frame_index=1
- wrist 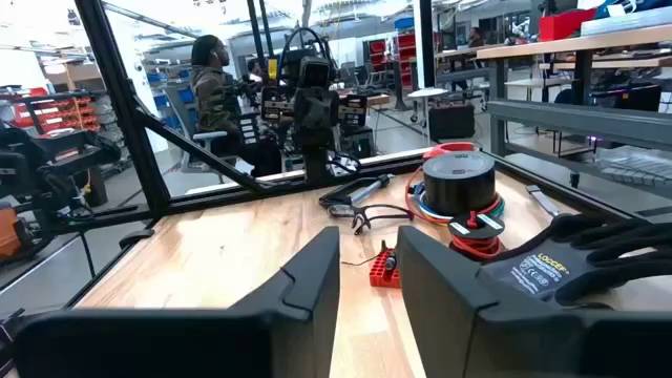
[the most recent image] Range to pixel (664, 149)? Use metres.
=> 1.12 meters
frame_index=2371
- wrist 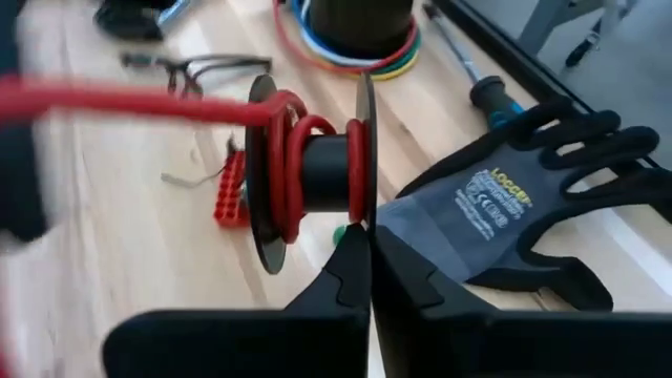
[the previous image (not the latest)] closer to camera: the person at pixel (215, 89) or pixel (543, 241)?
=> pixel (543, 241)
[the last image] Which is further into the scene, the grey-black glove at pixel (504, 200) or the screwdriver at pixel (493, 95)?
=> the screwdriver
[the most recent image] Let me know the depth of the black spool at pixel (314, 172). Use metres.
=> 0.11 meters
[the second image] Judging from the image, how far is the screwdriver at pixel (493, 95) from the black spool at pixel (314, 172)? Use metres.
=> 0.25 meters
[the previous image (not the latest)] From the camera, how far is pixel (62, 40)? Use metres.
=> 4.22 meters
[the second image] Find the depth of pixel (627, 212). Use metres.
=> 0.27 meters
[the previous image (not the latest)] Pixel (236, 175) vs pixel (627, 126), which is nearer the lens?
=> pixel (236, 175)
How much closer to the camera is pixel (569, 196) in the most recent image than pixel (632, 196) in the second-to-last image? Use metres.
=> 1.81 meters
